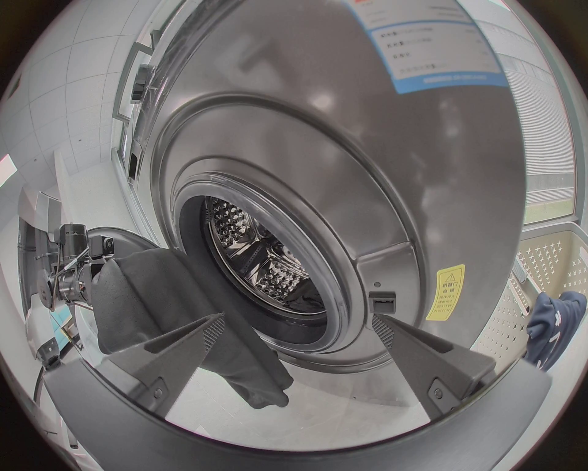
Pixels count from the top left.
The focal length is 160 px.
Need depth of point (x=328, y=235) from the camera. Use metres. Leave out the unit. 0.114
What depth does the camera see point (x=294, y=340) at? Use metres. Leave out the unit. 0.261
I'd like the distance from the camera to point (x=313, y=182). Use metres. Leave out the unit. 0.099
If I'm looking through this camera, how far away is point (x=366, y=370)? Use metres. Leave out the unit. 0.180
Which is further into the scene, point (x=201, y=181) or point (x=319, y=103)? point (x=201, y=181)
Estimate the camera's range to point (x=177, y=122). Use metres. Leave out the unit. 0.121
